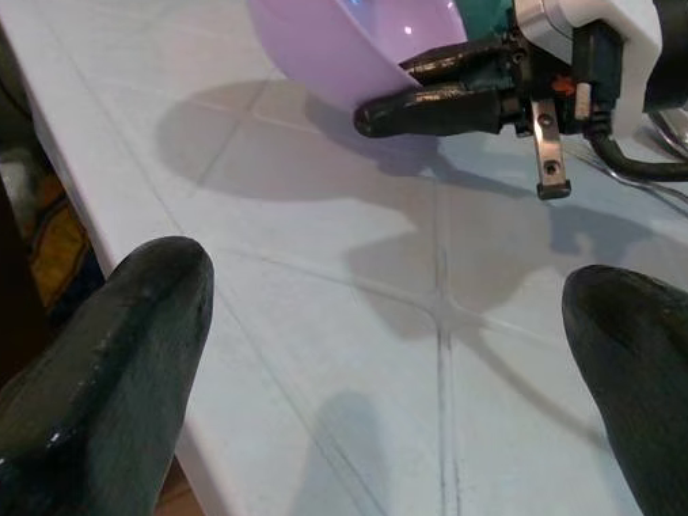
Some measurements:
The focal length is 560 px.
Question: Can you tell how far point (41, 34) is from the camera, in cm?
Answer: Close to 36.1 cm.

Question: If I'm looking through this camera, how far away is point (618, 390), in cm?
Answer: Around 8.3 cm.

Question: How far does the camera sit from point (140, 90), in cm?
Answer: I'd say 31.3 cm.

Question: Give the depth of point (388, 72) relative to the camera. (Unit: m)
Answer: It's roughly 0.228 m from the lens.

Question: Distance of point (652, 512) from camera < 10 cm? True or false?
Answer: True.

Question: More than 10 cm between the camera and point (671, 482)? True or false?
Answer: False.

